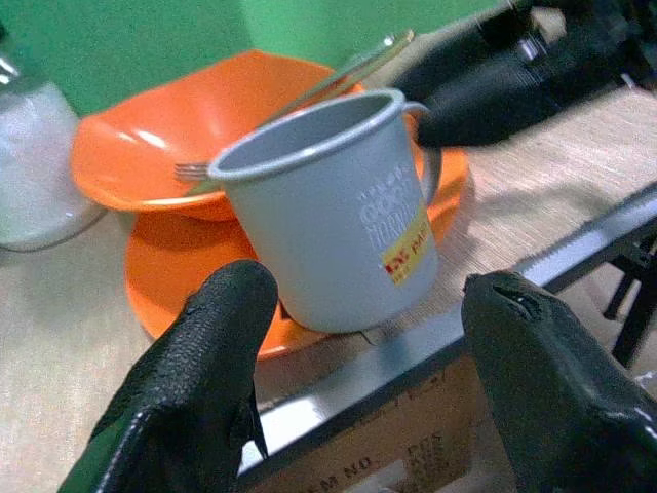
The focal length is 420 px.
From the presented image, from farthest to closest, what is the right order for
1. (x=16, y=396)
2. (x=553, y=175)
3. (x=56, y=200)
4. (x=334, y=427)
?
(x=56, y=200)
(x=553, y=175)
(x=16, y=396)
(x=334, y=427)

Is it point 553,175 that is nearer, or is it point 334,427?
point 334,427

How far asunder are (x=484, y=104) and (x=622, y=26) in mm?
44

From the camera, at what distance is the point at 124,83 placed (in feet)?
1.19

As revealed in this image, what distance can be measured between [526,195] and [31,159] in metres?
0.32

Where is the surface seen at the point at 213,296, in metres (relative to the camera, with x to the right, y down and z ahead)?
(-0.022, 0.009, 0.077)

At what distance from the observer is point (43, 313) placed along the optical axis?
0.25 metres

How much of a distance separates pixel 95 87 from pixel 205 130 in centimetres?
12.1

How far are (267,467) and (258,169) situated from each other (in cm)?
12.0

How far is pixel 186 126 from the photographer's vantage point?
315 millimetres

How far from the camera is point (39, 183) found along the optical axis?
0.29m

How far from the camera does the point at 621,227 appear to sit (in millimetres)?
209

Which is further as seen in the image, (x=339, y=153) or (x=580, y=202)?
(x=580, y=202)

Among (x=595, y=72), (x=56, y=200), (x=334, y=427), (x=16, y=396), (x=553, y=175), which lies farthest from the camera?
(x=56, y=200)

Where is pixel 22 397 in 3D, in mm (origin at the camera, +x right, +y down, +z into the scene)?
(-157, 76, 210)

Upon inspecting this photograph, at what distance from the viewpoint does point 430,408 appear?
0.53 m

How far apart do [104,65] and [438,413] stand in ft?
1.76

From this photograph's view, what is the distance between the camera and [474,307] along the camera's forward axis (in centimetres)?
9.3

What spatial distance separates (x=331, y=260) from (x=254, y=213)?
0.03 m

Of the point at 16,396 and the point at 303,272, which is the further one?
the point at 16,396

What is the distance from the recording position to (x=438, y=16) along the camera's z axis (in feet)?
1.52

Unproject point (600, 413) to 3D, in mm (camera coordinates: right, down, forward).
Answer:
(35, 22, 55)

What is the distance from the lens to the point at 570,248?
0.21m
